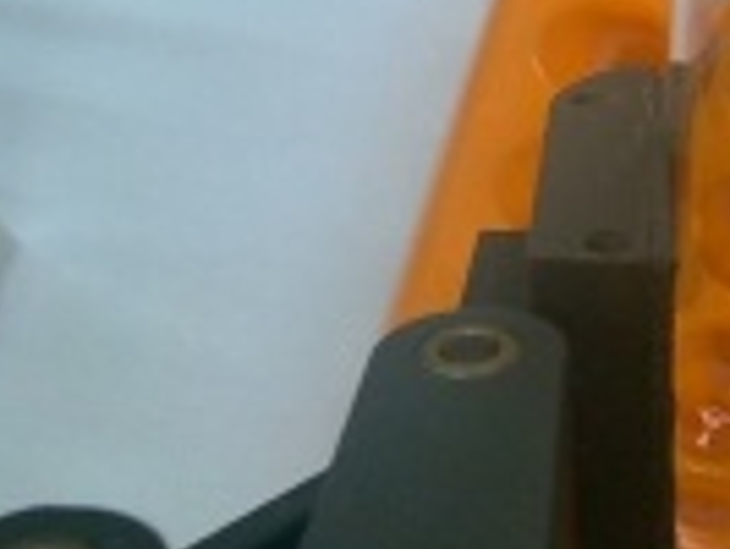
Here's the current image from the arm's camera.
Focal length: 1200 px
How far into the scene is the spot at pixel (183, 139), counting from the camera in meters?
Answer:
About 0.226 m
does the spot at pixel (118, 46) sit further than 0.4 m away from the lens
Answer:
No
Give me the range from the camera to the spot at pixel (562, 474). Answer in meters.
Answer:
About 0.065 m
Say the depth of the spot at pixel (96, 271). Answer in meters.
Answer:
About 0.217 m
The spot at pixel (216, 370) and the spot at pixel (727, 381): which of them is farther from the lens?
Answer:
The spot at pixel (216, 370)
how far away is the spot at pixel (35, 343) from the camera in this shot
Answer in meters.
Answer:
About 0.213 m
